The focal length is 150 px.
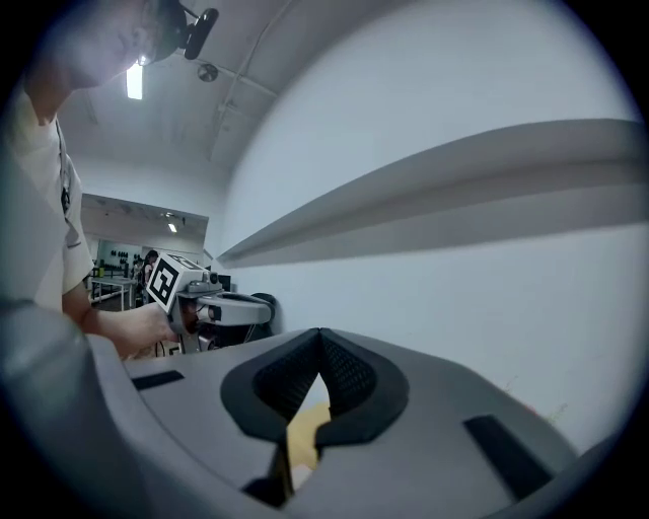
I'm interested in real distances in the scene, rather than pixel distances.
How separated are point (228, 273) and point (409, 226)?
2278mm

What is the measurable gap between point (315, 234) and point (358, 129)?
449 mm

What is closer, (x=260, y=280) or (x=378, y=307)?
(x=378, y=307)

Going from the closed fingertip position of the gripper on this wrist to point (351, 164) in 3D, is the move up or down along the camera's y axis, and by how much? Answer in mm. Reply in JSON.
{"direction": "up", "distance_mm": 285}

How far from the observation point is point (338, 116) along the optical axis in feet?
1.38

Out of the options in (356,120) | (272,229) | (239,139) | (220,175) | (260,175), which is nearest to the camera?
(356,120)

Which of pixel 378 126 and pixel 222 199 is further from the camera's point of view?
pixel 222 199

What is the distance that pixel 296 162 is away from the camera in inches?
22.52

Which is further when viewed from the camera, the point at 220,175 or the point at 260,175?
the point at 220,175

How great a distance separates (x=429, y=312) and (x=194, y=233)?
714.3 centimetres

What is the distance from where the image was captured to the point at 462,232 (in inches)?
11.59

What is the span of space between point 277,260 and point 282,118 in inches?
41.41

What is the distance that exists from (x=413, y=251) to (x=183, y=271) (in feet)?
1.61

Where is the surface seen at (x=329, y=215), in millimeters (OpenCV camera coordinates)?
(22, -157, 580)

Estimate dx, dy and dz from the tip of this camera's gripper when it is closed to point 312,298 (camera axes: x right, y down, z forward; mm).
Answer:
(-39, 133, 547)

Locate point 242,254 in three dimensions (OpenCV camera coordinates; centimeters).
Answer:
(-86.9, -1.1, 154.3)

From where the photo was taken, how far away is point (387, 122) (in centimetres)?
28.1

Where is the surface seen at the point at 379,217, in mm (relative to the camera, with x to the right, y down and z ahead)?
(183, -125, 470)

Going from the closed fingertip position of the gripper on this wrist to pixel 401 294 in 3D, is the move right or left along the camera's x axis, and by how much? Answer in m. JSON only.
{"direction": "right", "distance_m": 0.223}

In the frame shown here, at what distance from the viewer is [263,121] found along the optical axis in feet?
4.70

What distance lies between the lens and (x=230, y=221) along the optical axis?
153.2 cm

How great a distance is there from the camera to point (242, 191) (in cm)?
128.4

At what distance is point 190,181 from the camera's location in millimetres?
1981

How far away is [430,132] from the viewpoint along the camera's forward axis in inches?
8.30

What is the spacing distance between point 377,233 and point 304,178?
0.31m

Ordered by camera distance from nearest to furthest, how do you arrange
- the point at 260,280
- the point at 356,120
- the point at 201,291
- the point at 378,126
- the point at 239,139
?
the point at 201,291 < the point at 378,126 < the point at 356,120 < the point at 260,280 < the point at 239,139

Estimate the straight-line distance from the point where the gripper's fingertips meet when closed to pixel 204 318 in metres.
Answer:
0.17
